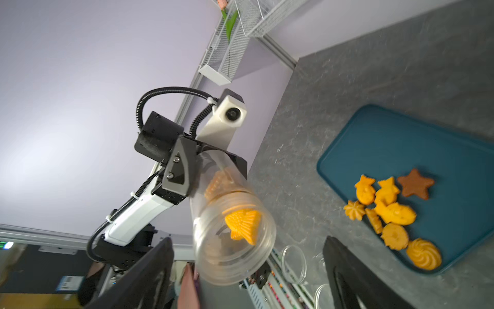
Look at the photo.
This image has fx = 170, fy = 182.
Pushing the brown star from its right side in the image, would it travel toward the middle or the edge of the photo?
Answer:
the middle
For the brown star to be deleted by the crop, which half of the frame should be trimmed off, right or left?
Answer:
right
